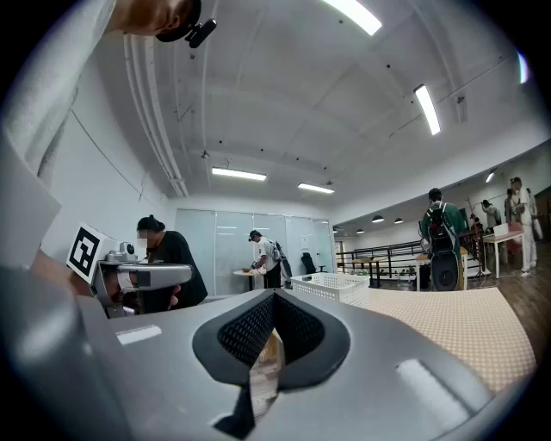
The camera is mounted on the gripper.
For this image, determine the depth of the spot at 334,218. 482.6 centimetres
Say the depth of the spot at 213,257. 308.8 centimetres
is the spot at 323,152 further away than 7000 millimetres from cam no
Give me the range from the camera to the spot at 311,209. 471.8 centimetres
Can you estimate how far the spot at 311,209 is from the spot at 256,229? 220.8 centimetres
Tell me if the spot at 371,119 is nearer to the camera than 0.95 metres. no
